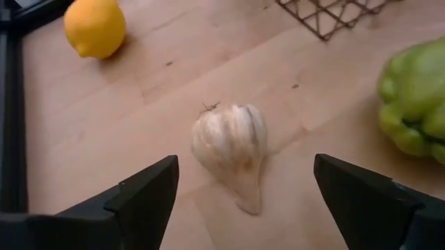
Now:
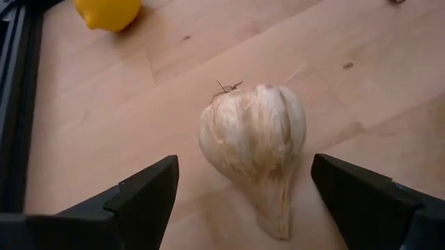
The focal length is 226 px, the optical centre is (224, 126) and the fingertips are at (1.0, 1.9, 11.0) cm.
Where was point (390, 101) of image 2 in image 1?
[324, 110]
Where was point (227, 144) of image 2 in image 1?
[213, 147]
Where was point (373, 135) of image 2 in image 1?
[314, 135]
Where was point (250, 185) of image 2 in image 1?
[231, 175]
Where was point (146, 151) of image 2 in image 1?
[143, 158]
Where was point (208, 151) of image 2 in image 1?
[199, 152]
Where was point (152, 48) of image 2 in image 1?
[139, 73]
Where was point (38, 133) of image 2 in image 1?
[33, 152]
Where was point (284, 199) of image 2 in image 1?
[255, 184]
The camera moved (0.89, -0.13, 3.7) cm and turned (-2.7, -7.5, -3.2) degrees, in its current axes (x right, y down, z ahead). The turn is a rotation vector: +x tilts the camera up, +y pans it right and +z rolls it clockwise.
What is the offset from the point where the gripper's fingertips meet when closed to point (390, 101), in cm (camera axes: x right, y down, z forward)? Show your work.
Match in image 1: (324, 110)
Lens distortion: small
Without the rotation = (324, 110) rotated by (2.7, 7.5, 3.2) degrees = (363, 105)
Shift in x = 363 - 390 = -27 px
Pixels from centre = 363 - 224 = 139 px
Depth = (focal length * move right - pixels from centre * move ahead) / shift = (226 * 0.89 - 139 * 3.7) / (-27) = (201.14 - 514.3) / (-27) = -313.16 / (-27) = 11.6 cm
Right of the camera = (x - centre x) * depth / focal length = (390 - 224) * 11.6 / 226 = 8.5 cm
Down from the camera = (y - centre y) * depth / focal length = (101 - 126) * 11.6 / 226 = -1.3 cm
Offset = (right, down, depth) - fingertips = (8.5, -1.3, 11.6) - (1.0, 1.9, 11.0) = (7.5, -3.2, 0.6) cm
Between the fingers? no
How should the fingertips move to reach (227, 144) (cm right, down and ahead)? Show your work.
Match in image 1: (213, 147)
Lens distortion: small
Without the rotation = (213, 147) rotated by (2.7, 7.5, 3.2) degrees = (242, 136)
Shift in x = 242 - 227 = 15 px
Pixels from centre = 242 - 224 = 18 px
Depth = (focal length * move right - pixels from centre * move ahead) / shift = (226 * 0.89 - 18 * 3.7) / 15 = (201.14 - 66.6) / 15 = 134.54 / 15 = 9.0 cm
Right of the camera = (x - centre x) * depth / focal length = (227 - 224) * 9.0 / 226 = 0.1 cm
Down from the camera = (y - centre y) * depth / focal length = (144 - 126) * 9.0 / 226 = 0.7 cm
Offset = (right, down, depth) - fingertips = (0.1, 0.7, 9.0) - (1.0, 1.9, 11.0) = (-0.9, -1.2, -2.0) cm
Between the fingers? no
